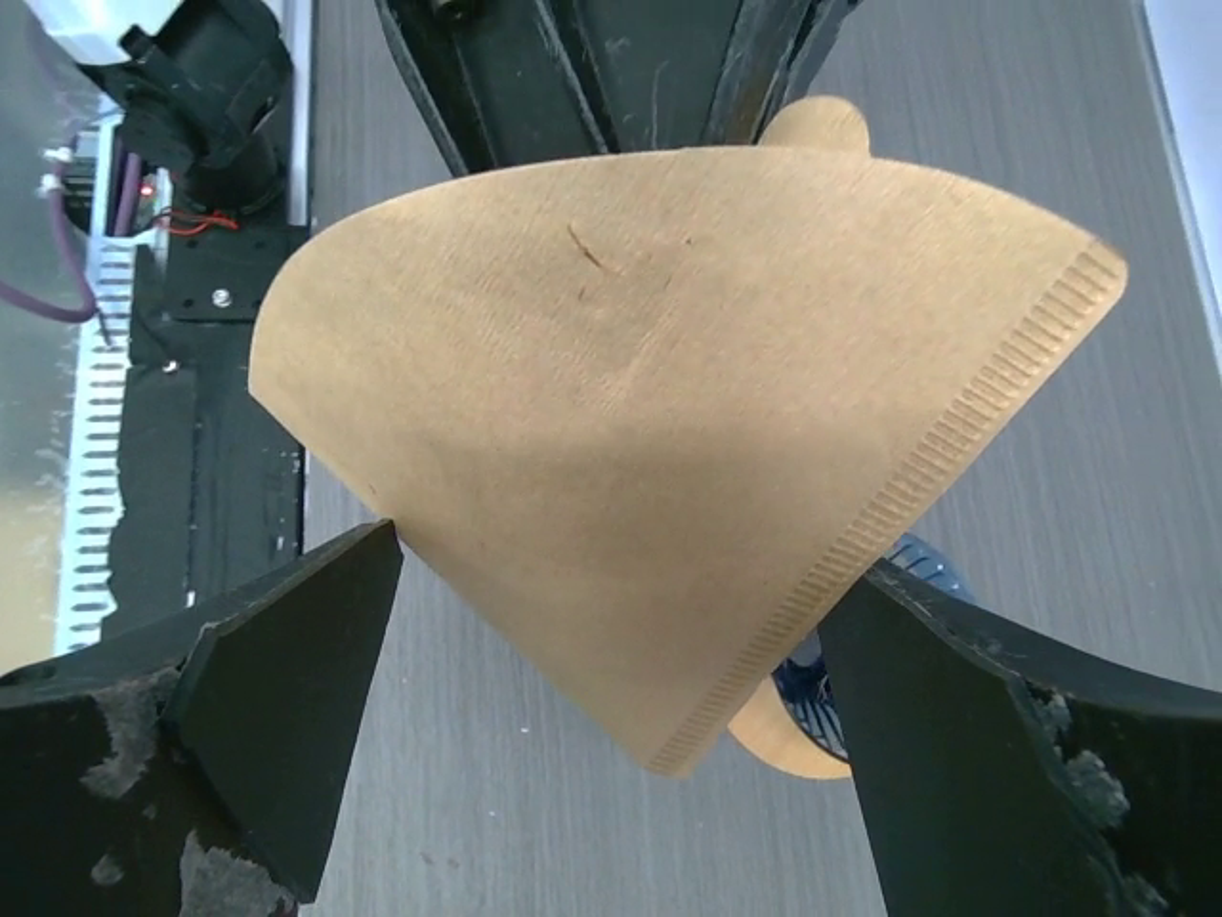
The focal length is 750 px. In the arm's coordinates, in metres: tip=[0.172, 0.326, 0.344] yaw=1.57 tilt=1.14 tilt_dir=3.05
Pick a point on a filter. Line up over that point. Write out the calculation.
Filter: at (669, 383)
Going straight down, the gripper lands at: (599, 548)
Error right in the picture ≈ 0.002 m
Error up in the picture ≈ 0.018 m
Picture right, in the arm's axes = (cos(yaw), sin(yaw)) = (cos(1.57), sin(1.57)) = (0.001, 1.000)
Picture up, in the arm's axes = (-sin(yaw), cos(yaw)) = (-1.000, 0.001)
Move = error right × picture right + error up × picture up = 0.002 × (0.001, 1.000) + 0.018 × (-1.000, 0.001) = (-0.018, 0.002) m
Target = tip + move = (0.172, 0.326) + (-0.018, 0.002) = (0.154, 0.328) m
Distance to move = √((-0.018)² + 0.002²) = 0.018 m
Lined up to begin with (within 0.02 m)? 0.018 < 0.02, so yes
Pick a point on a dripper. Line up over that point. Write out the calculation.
Dripper: at (821, 736)
Going straight down, the gripper lands at: (599, 548)
Error right in the picture ≈ 0.113 m
Error up in the picture ≈ -0.051 m
Picture right, in the arm's axes = (cos(yaw), sin(yaw)) = (cos(1.57), sin(1.57)) = (0.001, 1.000)
Picture up, in the arm's axes = (-sin(yaw), cos(yaw)) = (-1.000, 0.001)
Move = error right × picture right + error up × picture up = 0.113 × (0.001, 1.000) + (-0.051) × (-1.000, 0.001) = (0.051, 0.113) m
Target = tip + move = (0.172, 0.326) + (0.051, 0.113) = (0.223, 0.439) m
Distance to move = √(0.051² + 0.113²) = 0.124 m
Lined up to begin with (within 0.02 m)? 0.124 ≥ 0.02, so no
